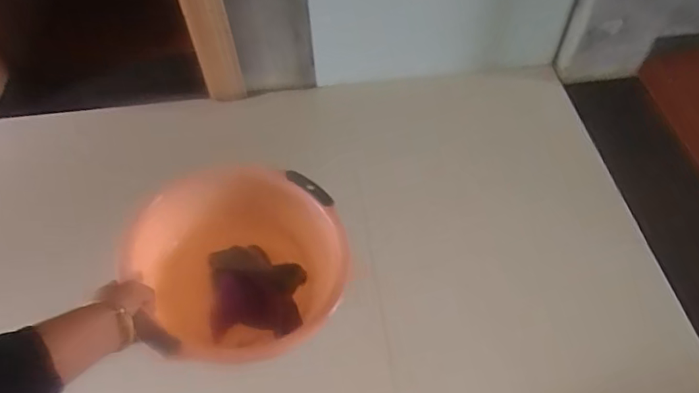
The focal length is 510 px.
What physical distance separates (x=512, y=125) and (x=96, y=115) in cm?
162.6

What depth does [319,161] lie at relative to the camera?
7.000ft

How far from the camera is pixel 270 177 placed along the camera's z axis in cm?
75.5

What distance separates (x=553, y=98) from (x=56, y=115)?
6.250 ft

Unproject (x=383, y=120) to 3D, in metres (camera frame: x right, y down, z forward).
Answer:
(0.138, -0.305, 2.041)

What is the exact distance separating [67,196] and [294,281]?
1707 mm

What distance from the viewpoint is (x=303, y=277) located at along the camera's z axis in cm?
71.9

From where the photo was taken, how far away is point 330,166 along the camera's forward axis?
2124 millimetres

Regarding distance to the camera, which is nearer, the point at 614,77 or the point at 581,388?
the point at 581,388

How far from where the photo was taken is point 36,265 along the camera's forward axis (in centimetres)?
211.6

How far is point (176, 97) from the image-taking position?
2020 millimetres

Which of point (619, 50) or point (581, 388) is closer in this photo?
point (581, 388)

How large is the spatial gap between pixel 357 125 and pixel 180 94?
710 mm

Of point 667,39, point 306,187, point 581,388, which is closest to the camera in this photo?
point 306,187

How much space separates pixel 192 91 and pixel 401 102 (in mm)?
834

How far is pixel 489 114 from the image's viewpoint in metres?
2.06

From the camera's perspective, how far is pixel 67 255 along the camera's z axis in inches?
83.85

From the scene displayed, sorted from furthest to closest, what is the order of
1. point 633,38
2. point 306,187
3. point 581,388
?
point 633,38 → point 581,388 → point 306,187

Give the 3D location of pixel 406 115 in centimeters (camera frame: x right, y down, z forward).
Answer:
(22.7, -32.3, 203.0)

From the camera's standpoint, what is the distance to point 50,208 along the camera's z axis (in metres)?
2.05

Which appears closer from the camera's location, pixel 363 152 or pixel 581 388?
pixel 581 388

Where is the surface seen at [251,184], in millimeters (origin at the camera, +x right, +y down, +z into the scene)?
(-146, -18, 760)

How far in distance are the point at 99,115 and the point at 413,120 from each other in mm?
1217
